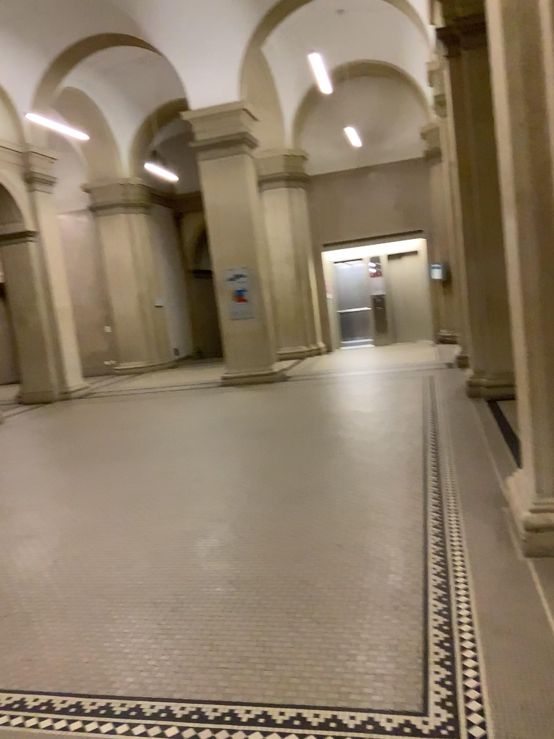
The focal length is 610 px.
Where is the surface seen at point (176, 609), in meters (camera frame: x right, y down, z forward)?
(-0.48, 1.20, 2.97)

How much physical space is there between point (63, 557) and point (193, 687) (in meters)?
1.71

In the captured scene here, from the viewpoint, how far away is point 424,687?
220 cm

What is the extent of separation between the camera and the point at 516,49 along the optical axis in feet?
9.84

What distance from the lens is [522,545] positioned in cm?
323

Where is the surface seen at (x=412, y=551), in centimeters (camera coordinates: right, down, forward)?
(74, 102, 330)

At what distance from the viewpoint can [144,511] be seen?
4438 mm

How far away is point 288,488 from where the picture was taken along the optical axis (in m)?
4.64

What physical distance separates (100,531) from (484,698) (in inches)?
109

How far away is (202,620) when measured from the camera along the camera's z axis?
2832 millimetres

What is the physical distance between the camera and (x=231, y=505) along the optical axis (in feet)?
14.4

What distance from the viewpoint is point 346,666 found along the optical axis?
2.37 meters

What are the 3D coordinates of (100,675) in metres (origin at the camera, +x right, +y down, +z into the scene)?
(-0.71, 1.27, 2.49)

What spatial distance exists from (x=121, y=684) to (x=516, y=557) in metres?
1.98

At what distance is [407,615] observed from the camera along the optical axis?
2.68 metres
